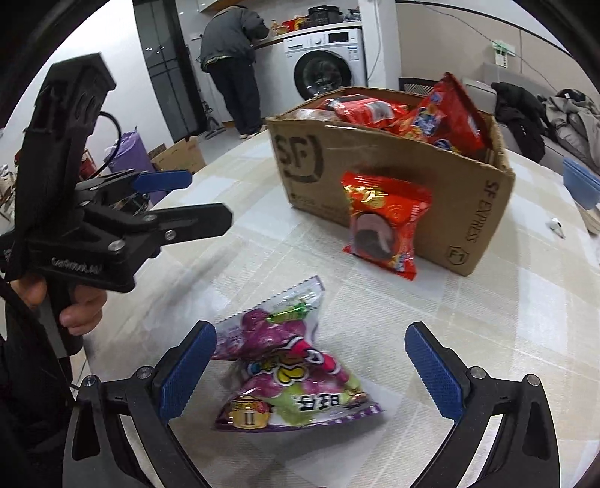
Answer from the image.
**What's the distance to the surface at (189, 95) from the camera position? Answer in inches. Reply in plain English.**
In camera coordinates, the surface at (189, 95) has a depth of 71.6 inches.

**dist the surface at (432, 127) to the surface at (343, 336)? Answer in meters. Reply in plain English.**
From the surface at (432, 127) to the surface at (343, 336) it is 0.157 meters.

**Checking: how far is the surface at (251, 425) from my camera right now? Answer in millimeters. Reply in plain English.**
From the lens, the surface at (251, 425) is about 91 millimeters away.

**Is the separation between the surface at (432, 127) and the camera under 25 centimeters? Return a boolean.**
True

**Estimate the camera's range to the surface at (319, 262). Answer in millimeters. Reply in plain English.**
Looking through the camera, the surface at (319, 262) is about 194 millimeters away.

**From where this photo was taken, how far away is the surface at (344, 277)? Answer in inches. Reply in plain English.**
The range from the camera to the surface at (344, 277) is 7.1 inches.

